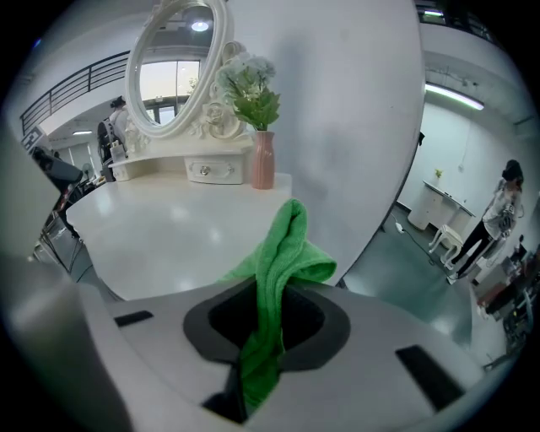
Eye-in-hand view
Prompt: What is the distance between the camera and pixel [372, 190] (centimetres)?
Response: 33.4 centimetres

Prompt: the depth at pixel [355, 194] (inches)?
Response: 14.6 inches

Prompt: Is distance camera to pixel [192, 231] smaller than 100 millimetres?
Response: No

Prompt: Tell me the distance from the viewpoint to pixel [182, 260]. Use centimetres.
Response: 13.7 centimetres

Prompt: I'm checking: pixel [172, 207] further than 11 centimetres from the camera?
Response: Yes

